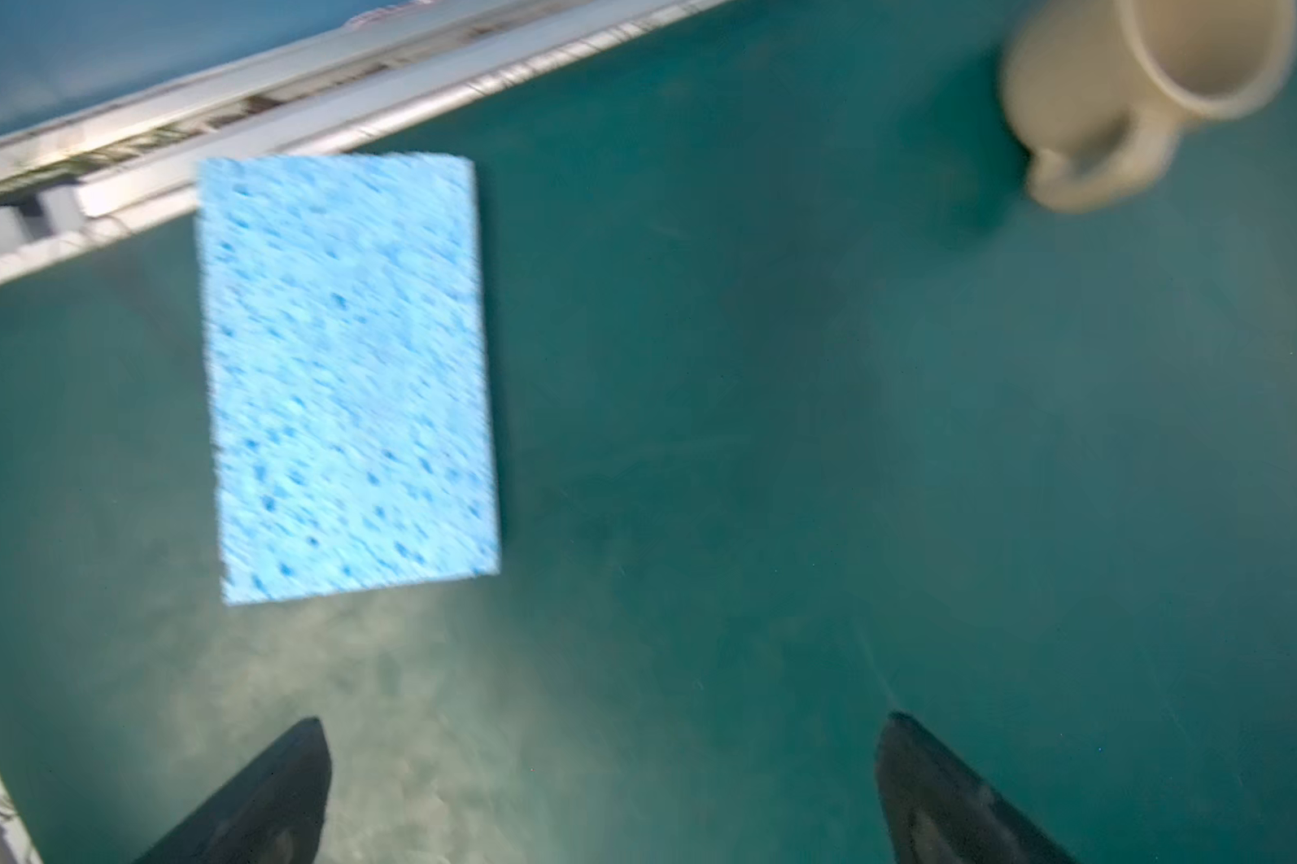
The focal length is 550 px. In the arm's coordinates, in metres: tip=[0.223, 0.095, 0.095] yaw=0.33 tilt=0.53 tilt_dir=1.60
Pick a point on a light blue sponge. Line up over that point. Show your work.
Light blue sponge: pixel (338, 245)
Going straight down, the gripper lands at: (550, 596)
Error right in the image ≈ -0.064 m
Error up in the image ≈ 0.101 m
Image right, in the arm's axes = (cos(yaw), sin(yaw)) = (cos(0.33), sin(0.33)) = (0.946, 0.324)
Image up, in the arm's axes = (-sin(yaw), cos(yaw)) = (-0.324, 0.946)
Move = error right × image right + error up × image up = -0.064 × (0.946, 0.324) + 0.101 × (-0.324, 0.946) = (-0.093, 0.075) m
Goal = tip + move = (0.223, 0.095) + (-0.093, 0.075) = (0.130, 0.170) m
Distance to move = √((-0.093)² + 0.075²) = 0.119 m
Lined up already (within 0.02 m)? 0.119 ≥ 0.02, so no
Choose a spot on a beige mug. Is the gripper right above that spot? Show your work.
Beige mug: pixel (1109, 38)
Going straight down, the gripper lands at: (550, 596)
Error right in the image ≈ 0.163 m
Error up in the image ≈ 0.161 m
Image right, in the arm's axes = (cos(yaw), sin(yaw)) = (cos(0.33), sin(0.33)) = (0.946, 0.324)
Image up, in the arm's axes = (-sin(yaw), cos(yaw)) = (-0.324, 0.946)
Move = error right × image right + error up × image up = 0.163 × (0.946, 0.324) + 0.161 × (-0.324, 0.946) = (0.102, 0.205) m
Goal = tip + move = (0.223, 0.095) + (0.102, 0.205) = (0.325, 0.300) m
Distance to move = √(0.102² + 0.205²) = 0.229 m
Lined up (within 0.02 m)? 0.229 ≥ 0.02, so no
